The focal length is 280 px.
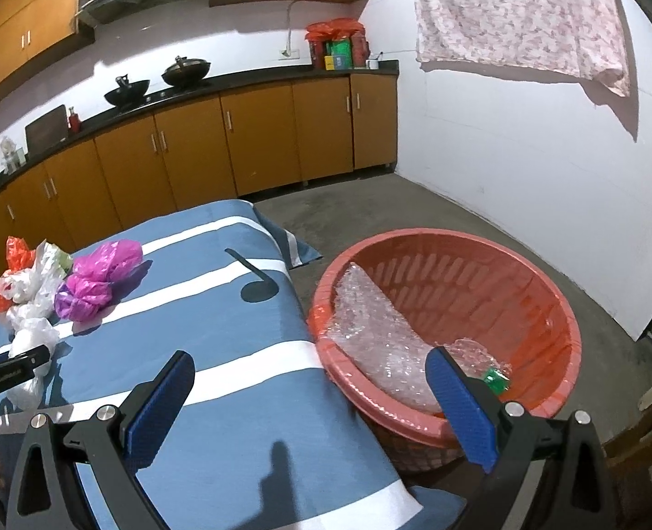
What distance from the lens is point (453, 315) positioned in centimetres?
38.2

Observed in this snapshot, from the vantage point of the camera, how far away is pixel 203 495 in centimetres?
11.3

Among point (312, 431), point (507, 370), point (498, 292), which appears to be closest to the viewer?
point (312, 431)

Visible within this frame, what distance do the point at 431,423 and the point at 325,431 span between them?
67 mm

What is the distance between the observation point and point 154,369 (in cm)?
19.2

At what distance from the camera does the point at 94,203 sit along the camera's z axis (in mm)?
1179

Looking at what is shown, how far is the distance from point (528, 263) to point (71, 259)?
2.188 ft

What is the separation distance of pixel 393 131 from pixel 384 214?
2.447ft

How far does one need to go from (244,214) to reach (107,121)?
1.34 metres

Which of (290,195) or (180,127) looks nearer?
(180,127)

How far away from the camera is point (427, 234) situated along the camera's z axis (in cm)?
34.2

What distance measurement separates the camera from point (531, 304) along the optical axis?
0.27 meters

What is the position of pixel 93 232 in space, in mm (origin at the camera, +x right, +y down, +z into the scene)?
(-1378, -208, 1254)

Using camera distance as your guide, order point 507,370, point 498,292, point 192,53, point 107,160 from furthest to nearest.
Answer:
point 192,53 > point 107,160 > point 498,292 > point 507,370

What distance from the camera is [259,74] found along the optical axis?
166.0 centimetres

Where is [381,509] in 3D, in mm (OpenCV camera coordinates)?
(33, 135, 111)

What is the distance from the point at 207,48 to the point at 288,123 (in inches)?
36.07

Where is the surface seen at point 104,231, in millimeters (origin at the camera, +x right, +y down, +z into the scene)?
(-1311, -210, 1293)

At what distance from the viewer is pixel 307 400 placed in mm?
172

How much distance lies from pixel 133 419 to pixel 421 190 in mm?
1864

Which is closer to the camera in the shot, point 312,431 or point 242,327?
point 312,431

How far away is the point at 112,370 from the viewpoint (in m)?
0.19

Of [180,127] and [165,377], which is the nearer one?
[165,377]
